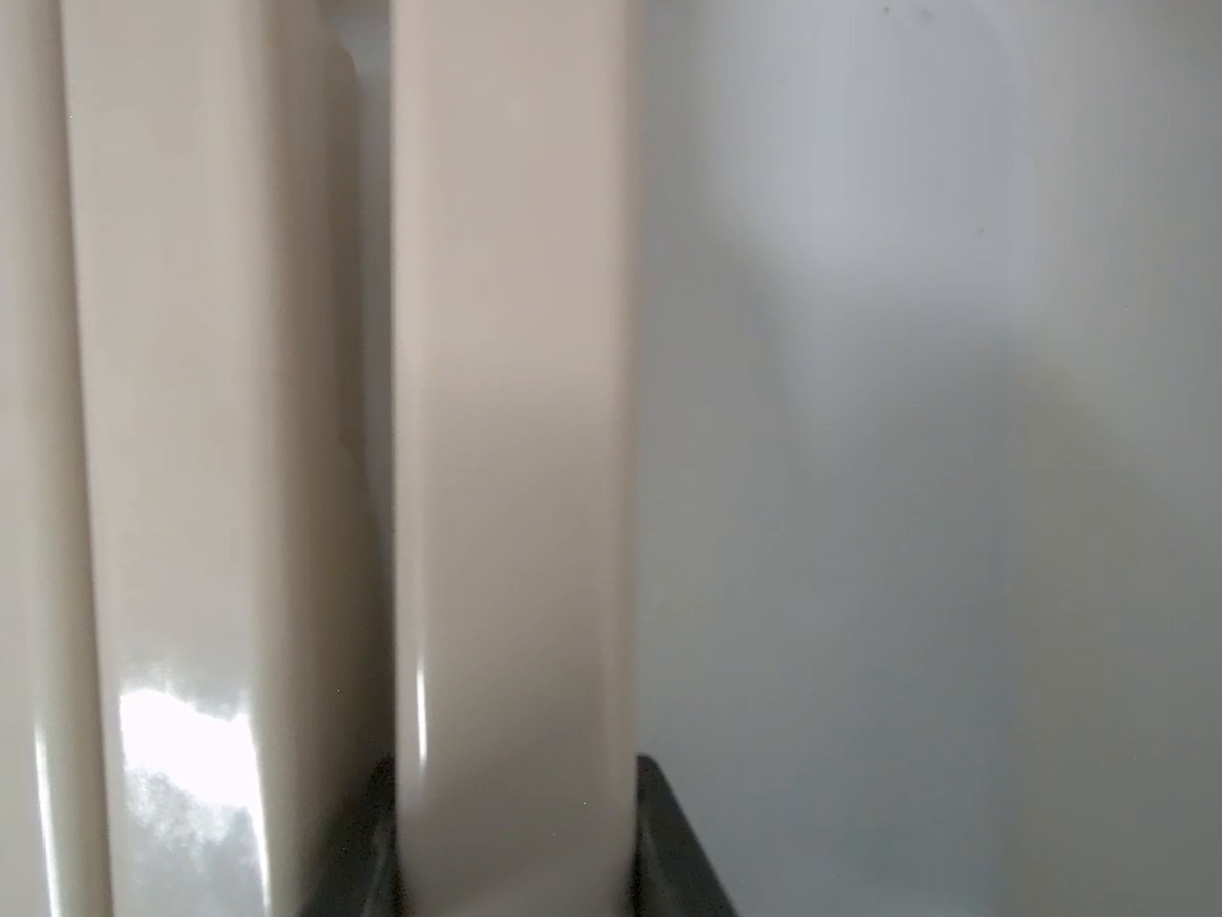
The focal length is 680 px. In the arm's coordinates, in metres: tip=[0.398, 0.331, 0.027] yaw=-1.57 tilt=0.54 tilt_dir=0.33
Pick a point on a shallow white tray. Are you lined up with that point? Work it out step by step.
Shallow white tray: at (1042, 132)
Where the gripper would land: (535, 790)
Offset right in the image ≈ 0.069 m
Offset up in the image ≈ 0.085 m
Image right, in the arm's axes = (cos(yaw), sin(yaw)) = (cos(-1.57), sin(-1.57)) = (0.001, -1.000)
Image up, in the arm's axes = (-sin(yaw), cos(yaw)) = (1.000, 0.001)
Move = offset right · image right + offset up · image up = 0.069 · (0.001, -1.000) + 0.085 · (1.000, 0.001) = (0.085, -0.069) m
Target = tip + move = (0.398, 0.331) + (0.085, -0.069) = (0.483, 0.262) m
Length of the move = √(0.085² + (-0.069)²) = 0.109 m
Lined up (within 0.02 m)? 0.109 ≥ 0.02, so no
